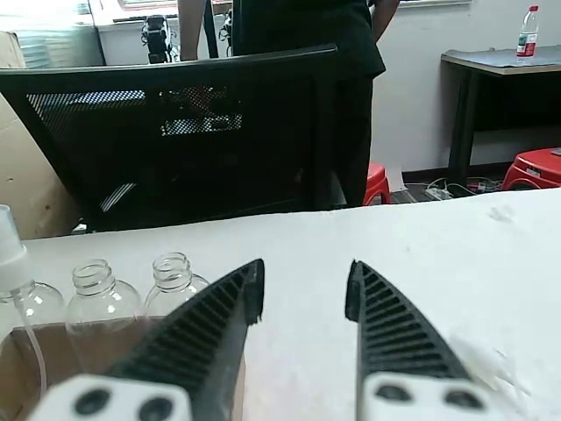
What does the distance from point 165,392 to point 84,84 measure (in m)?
0.590

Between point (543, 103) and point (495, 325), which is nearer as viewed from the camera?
point (495, 325)

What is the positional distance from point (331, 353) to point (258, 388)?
6.5 cm

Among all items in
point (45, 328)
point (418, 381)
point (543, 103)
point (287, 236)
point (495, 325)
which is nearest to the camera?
point (418, 381)

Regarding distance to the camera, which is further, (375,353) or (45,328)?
(45,328)

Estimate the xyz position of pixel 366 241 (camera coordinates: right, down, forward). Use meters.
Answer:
(0.107, 0.044, 0.465)

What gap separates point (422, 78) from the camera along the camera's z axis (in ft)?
6.552

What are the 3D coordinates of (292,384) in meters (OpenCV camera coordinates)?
(0.013, 0.136, 0.299)

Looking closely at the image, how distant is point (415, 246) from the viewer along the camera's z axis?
44.8 cm

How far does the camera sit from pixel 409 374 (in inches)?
3.14

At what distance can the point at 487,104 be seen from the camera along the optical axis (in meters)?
1.924

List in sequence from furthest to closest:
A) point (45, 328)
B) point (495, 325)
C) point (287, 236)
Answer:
point (287, 236) → point (495, 325) → point (45, 328)

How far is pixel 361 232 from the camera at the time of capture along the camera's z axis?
48.5cm

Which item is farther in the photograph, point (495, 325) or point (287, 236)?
point (287, 236)

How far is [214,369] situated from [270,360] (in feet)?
0.834

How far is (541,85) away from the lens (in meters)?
1.884

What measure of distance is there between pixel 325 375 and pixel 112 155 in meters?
0.500

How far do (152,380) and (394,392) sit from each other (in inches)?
1.80

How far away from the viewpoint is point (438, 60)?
195.8 centimetres

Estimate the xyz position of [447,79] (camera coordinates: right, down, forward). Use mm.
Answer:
(859, -622, 1995)

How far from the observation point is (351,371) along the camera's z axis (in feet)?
1.002

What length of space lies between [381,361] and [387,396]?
13 millimetres

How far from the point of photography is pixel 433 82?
2.005 meters
